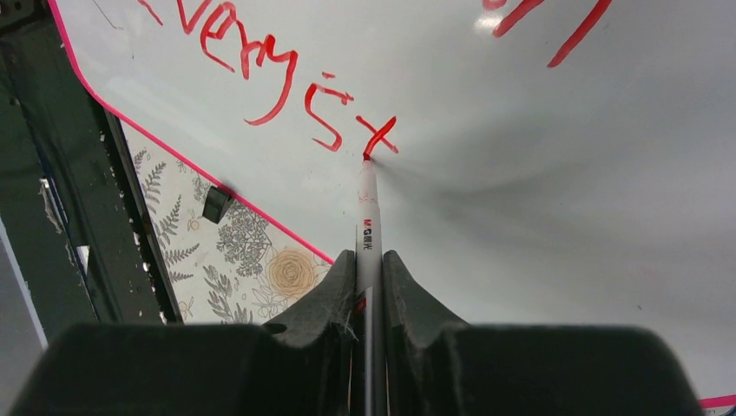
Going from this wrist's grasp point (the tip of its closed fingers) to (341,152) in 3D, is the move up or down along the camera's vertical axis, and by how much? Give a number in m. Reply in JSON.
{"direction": "up", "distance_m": 0.049}

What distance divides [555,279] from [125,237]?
0.332 meters

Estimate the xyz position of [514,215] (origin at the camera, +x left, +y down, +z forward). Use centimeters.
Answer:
(-6.2, 0.1, 16.4)

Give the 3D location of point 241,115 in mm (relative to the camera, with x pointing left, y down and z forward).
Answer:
(72, -54, 208)

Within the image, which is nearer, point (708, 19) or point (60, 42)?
point (708, 19)

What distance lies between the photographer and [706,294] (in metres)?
0.144

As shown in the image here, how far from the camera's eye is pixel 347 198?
211mm

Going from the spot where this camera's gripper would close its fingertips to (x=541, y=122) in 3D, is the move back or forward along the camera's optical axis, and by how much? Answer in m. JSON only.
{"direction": "back", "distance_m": 0.018}

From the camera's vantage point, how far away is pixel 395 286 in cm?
10.4

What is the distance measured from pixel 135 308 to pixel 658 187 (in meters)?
0.377

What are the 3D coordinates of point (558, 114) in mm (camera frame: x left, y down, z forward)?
(-64, -33, 127)

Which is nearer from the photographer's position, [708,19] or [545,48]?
[708,19]

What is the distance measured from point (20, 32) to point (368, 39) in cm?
34.4

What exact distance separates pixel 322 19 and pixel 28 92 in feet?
1.048

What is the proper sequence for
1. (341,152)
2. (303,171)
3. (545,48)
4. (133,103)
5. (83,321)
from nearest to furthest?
(545,48) < (341,152) < (303,171) < (133,103) < (83,321)

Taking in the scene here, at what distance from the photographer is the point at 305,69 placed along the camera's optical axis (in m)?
0.167

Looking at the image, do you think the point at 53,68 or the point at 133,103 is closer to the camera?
the point at 133,103

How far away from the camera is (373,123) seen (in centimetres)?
16.8

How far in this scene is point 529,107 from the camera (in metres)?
0.130

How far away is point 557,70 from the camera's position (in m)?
0.118

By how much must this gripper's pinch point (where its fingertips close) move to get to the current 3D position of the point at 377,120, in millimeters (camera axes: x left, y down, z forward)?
(-4, -59, 16)

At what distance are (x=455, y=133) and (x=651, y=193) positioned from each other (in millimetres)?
72

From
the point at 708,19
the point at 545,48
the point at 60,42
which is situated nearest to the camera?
the point at 708,19

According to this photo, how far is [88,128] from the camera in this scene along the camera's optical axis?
12.28 inches

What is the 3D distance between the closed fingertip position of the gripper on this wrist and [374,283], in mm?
24

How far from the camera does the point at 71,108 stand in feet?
1.022

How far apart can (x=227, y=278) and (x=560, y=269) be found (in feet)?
0.828
